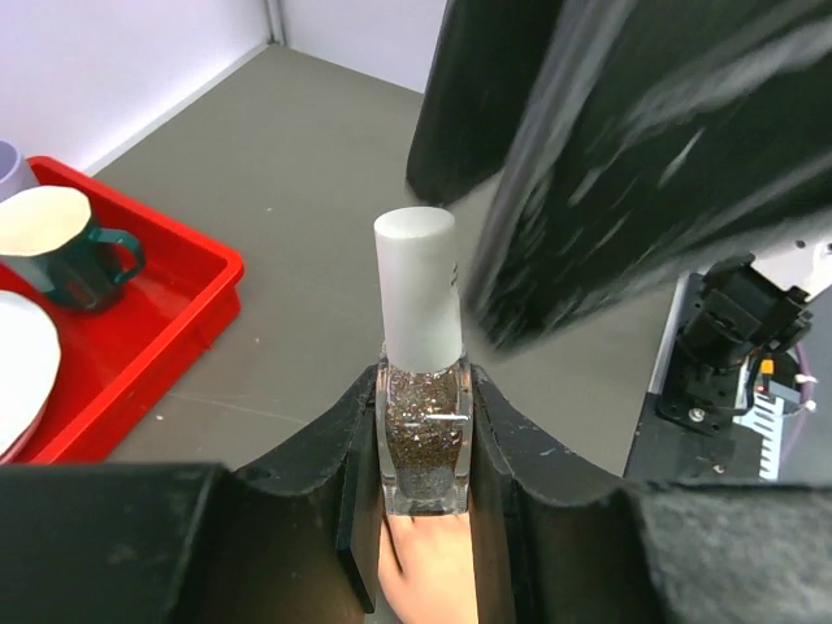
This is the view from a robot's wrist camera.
<question>how big is the white cap at (416,286) lengthwise
A. 0.4 in B. 1.3 in C. 0.7 in D. 0.2 in</question>
<answer>B. 1.3 in</answer>
<question>Hey, how wide's the white cap at (416,286)?</question>
<answer>0.6 in.</answer>
<question>How far away from the viewer does the white cap at (416,286) sit?
A. 3.7 in B. 2.6 in</question>
<answer>A. 3.7 in</answer>
<question>Give the depth of the dark green mug at (72,247) relative to the camera.
A. 17.2 in B. 34.5 in</question>
<answer>A. 17.2 in</answer>
